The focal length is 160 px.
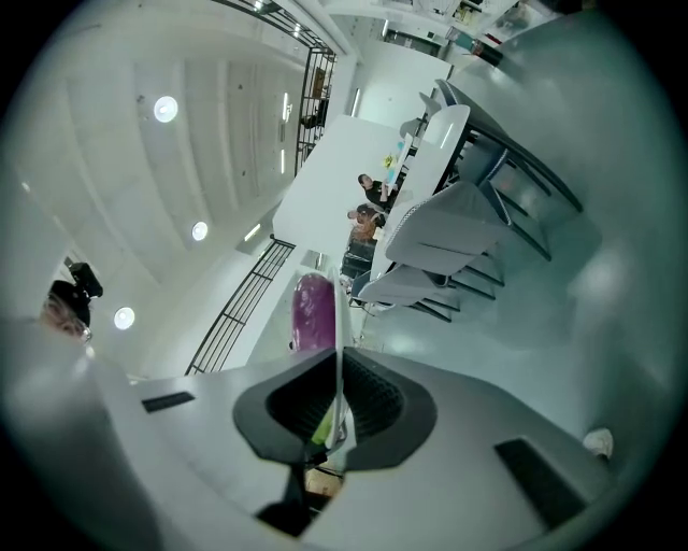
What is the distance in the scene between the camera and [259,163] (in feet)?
20.662

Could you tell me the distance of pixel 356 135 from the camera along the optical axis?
9.476 feet

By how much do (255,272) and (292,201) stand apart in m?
2.577

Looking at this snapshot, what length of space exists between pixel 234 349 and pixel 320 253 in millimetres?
4065

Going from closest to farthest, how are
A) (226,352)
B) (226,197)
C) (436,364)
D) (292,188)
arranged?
(436,364), (226,352), (292,188), (226,197)

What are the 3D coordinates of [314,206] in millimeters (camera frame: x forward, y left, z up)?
(4503, 804, 1933)

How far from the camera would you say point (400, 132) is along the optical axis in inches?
88.53

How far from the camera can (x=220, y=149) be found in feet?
13.567

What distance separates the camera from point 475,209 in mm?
429

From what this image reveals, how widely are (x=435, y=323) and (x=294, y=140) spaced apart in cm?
889.8

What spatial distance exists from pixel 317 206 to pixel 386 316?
351.3 cm

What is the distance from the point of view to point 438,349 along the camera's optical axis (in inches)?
48.69

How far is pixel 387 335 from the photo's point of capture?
8.153 ft

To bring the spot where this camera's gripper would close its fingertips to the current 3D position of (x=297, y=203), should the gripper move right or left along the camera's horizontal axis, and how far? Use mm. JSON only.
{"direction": "left", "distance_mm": 1340}

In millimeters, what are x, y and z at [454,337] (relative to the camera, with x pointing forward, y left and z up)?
(1102, -894, -517)

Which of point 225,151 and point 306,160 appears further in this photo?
point 225,151

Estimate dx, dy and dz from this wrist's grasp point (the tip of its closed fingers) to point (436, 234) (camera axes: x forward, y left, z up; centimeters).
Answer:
(41.9, -34.5, 19.1)

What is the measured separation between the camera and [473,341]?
0.898 meters

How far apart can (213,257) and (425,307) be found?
6.503m

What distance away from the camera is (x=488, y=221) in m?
0.432

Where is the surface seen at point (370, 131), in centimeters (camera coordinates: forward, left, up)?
(276.7, -59.1, 295.3)

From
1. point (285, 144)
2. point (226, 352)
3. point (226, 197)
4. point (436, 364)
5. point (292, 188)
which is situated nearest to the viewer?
point (436, 364)

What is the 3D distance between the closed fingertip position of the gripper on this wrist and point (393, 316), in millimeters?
2630

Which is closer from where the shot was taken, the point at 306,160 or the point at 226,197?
the point at 306,160

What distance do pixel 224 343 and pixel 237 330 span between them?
49.2 centimetres

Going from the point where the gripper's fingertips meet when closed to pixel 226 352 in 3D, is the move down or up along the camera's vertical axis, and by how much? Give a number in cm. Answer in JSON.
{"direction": "down", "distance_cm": 201.6}

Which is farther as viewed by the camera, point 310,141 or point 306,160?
point 310,141
